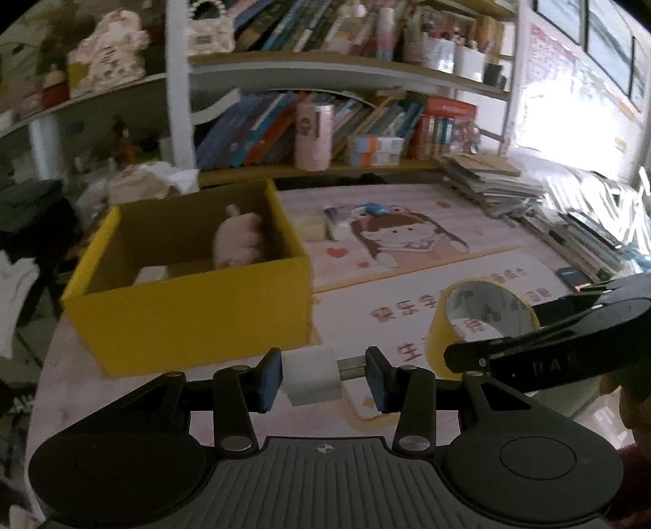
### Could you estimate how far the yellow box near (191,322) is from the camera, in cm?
25.8cm

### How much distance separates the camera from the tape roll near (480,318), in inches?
9.7in

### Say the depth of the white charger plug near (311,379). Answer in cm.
13.8cm

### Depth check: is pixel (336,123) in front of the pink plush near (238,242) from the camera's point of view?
No

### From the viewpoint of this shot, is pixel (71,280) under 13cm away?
No

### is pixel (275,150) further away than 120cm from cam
No

